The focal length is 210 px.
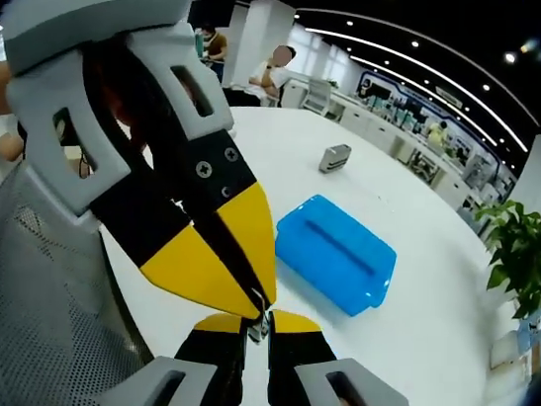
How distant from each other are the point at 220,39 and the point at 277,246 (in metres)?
2.43

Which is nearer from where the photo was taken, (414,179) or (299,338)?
(299,338)

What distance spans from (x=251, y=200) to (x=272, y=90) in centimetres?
225.2

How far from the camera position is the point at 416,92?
3900mm

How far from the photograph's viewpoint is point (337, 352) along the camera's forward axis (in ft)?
0.64

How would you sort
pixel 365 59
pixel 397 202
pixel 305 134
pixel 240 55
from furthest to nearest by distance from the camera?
1. pixel 365 59
2. pixel 240 55
3. pixel 305 134
4. pixel 397 202

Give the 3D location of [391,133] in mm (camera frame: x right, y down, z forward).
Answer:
(1427, -812, 2073)

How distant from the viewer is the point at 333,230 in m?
0.34

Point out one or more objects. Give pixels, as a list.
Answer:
- tweezers (258, 329)

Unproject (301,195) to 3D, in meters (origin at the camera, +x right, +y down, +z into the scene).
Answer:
(0.062, -0.016, 0.423)

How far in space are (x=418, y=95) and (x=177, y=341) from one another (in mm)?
6144

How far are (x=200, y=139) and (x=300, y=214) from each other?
25.1 centimetres

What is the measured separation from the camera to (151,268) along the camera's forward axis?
0.160 ft

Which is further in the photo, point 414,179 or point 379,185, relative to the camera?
point 414,179

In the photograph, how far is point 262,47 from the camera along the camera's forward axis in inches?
111.79

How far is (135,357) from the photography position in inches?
5.24

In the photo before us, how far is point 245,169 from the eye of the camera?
0.07m

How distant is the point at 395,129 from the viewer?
2.17 m
